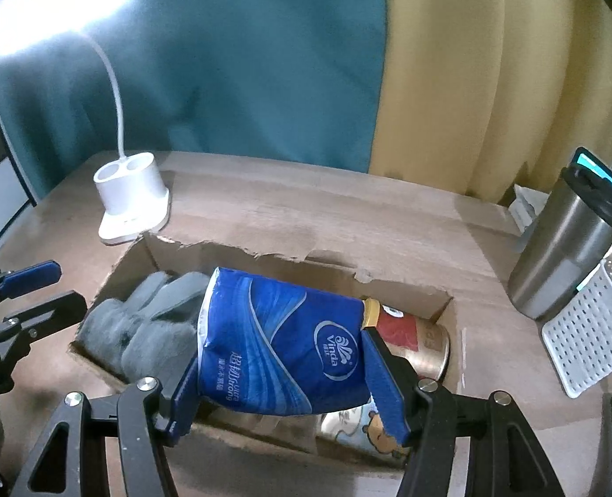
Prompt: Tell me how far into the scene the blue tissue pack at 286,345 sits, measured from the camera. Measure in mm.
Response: Looking through the camera, the blue tissue pack at 286,345 is about 98 millimeters away.

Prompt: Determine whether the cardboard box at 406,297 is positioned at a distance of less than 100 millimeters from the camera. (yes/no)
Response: No.

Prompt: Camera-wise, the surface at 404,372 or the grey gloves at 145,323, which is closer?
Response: Of the surface at 404,372 and the grey gloves at 145,323, the camera is closer to the surface at 404,372.

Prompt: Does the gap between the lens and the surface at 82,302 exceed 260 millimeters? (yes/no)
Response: No.

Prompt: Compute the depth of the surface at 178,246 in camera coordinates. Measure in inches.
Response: In camera coordinates, the surface at 178,246 has a depth of 8.0 inches.

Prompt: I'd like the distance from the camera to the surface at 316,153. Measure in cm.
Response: The camera sees the surface at 316,153 at a depth of 40.3 centimeters.

